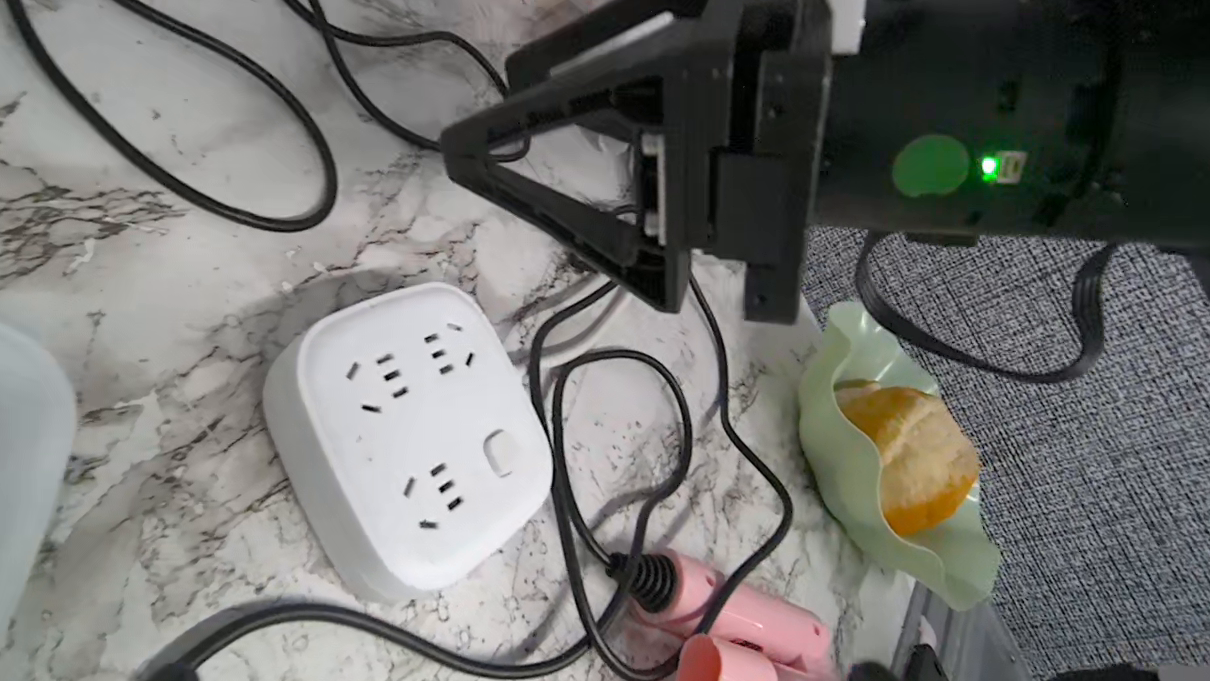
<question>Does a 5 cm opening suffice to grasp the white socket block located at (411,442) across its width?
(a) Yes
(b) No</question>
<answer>b</answer>
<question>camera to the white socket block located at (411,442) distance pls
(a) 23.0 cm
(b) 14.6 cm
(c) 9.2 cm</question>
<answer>a</answer>
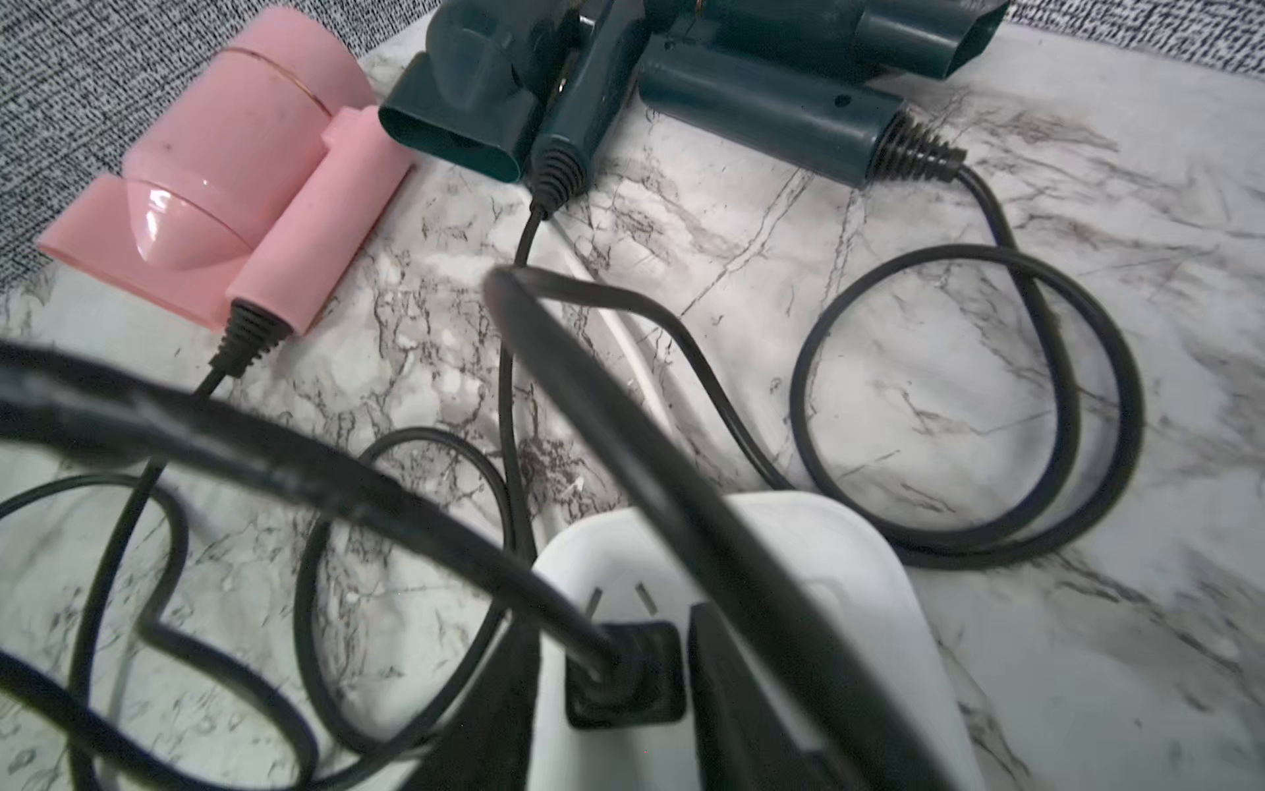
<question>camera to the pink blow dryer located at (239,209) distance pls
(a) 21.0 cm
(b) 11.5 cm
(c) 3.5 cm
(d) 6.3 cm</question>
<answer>a</answer>
